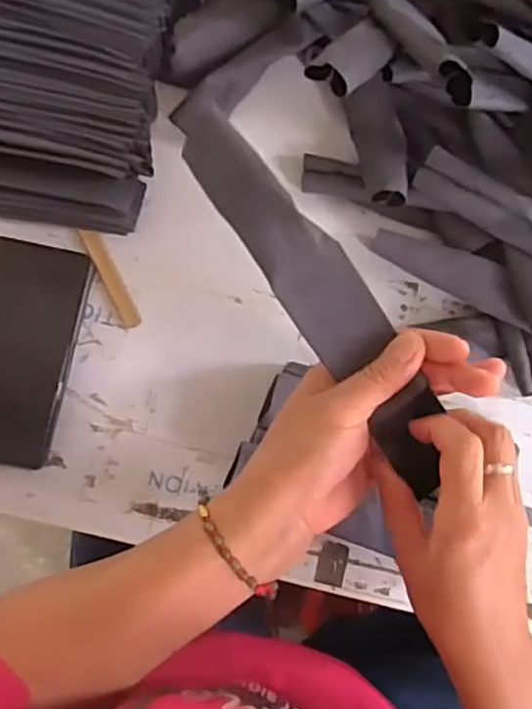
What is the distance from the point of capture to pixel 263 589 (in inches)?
14.25

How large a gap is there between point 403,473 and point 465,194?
0.826ft

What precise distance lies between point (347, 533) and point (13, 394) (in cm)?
26.6

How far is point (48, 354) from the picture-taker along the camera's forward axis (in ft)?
1.708

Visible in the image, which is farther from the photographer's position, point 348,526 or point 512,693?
point 348,526

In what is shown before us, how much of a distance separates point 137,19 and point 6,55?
0.321ft

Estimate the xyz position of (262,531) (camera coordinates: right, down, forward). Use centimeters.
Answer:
(-0.2, 9.4, 34.6)

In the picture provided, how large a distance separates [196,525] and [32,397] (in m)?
0.217

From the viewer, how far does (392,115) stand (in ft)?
1.801

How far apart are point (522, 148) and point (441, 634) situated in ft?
1.286

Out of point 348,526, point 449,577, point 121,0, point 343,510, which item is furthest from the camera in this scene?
point 121,0

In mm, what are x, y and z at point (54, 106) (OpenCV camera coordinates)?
(-147, -171, 520)

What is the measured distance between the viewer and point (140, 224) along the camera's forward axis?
0.553m

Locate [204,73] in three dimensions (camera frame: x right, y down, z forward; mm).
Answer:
(-45, -216, 569)

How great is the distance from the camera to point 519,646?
13.11 inches

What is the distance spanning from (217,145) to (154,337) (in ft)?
0.639

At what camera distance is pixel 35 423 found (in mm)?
506

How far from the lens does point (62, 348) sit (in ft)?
1.715

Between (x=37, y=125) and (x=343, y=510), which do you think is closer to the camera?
(x=343, y=510)

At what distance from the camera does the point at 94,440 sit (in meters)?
0.510

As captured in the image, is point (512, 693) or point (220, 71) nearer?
point (512, 693)

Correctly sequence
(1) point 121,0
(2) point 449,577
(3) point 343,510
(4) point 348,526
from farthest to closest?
(1) point 121,0, (4) point 348,526, (3) point 343,510, (2) point 449,577

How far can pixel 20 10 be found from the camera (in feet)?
1.762
